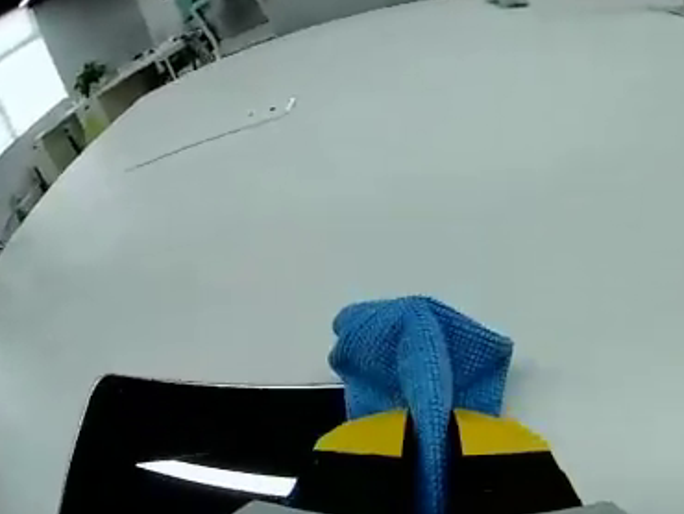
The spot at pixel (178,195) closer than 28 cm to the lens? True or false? False.
